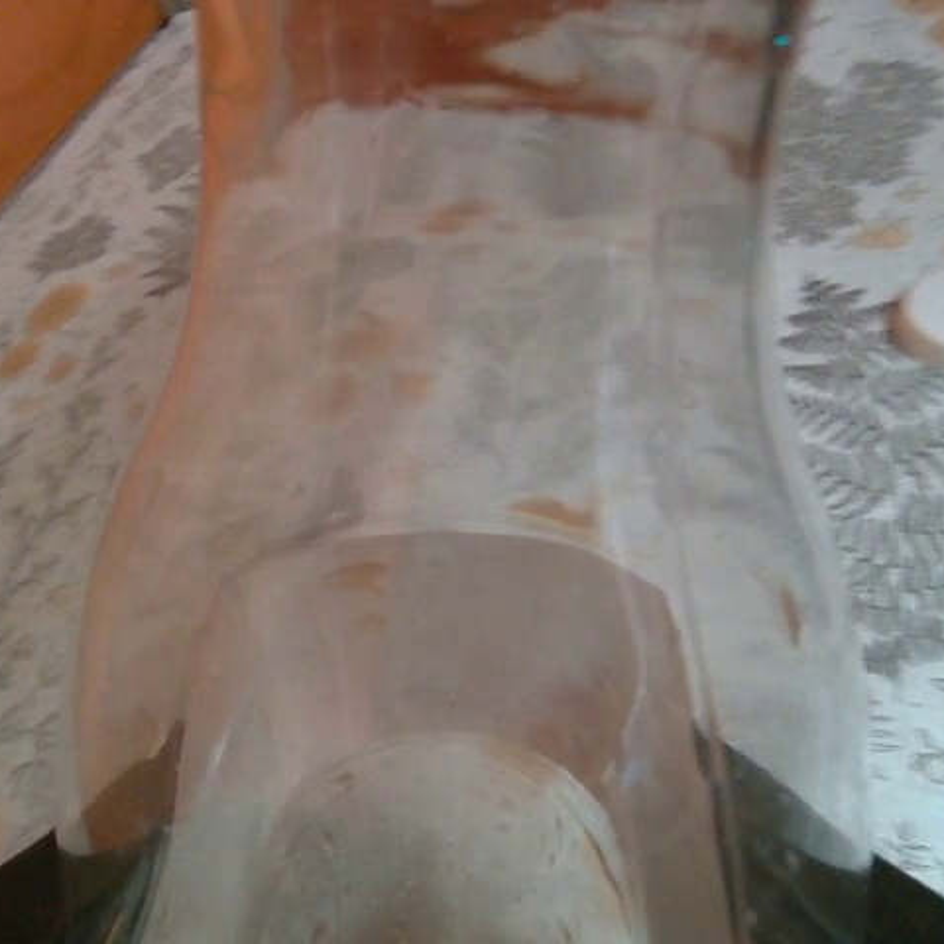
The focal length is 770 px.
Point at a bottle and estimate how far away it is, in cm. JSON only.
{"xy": [530, 437], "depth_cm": 28.9}
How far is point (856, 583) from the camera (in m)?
0.222
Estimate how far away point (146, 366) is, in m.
0.379
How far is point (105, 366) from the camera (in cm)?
38.9
